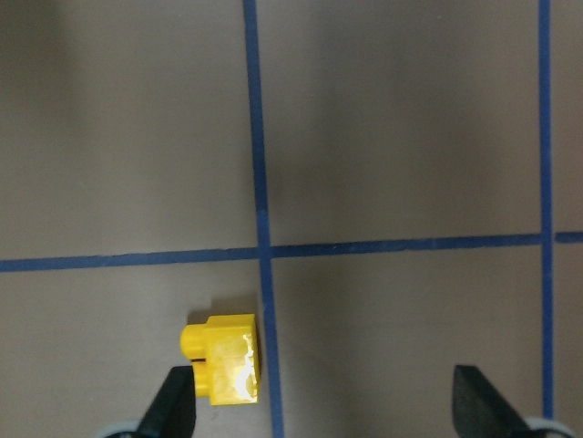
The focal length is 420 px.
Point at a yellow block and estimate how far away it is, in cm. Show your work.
Pixel: (219, 346)
Opposite edges: (217, 315), (222, 405)
Size in the image = sqrt((222 - 217)^2 + (405 - 315)^2) = 90 px
True size: about 6.8 cm
Depth = focal length * true size / size in the image = 420 * 6.8 / 90 = 31.7 cm
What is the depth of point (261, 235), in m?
0.35
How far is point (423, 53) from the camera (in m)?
0.34
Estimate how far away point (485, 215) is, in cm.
35.6
